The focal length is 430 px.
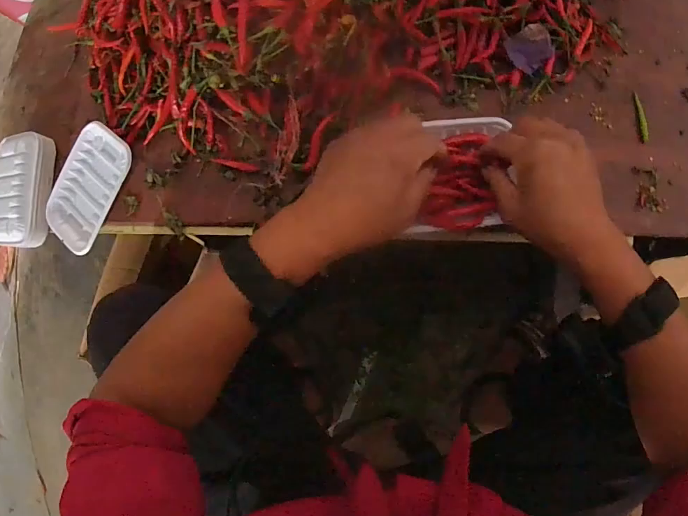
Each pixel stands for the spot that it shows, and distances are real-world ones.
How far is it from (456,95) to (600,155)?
0.498ft

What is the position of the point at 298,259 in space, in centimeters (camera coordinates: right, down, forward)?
(-3.0, 0.1, 27.9)

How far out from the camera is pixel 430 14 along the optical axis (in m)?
0.35

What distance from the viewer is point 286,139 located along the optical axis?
37.6 centimetres

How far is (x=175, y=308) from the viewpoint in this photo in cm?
27.2

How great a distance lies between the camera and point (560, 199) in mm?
274

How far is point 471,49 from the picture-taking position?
0.36 meters

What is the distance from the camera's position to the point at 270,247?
28.3cm

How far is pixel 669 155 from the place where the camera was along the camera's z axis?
0.33 m

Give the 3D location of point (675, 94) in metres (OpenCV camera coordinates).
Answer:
(0.350, -0.176, 0.333)

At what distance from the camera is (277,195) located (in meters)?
0.39

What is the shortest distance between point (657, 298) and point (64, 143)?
626 mm

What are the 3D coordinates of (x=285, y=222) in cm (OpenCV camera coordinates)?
(-3.9, -2.4, 28.8)

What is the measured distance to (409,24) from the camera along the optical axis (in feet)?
1.16
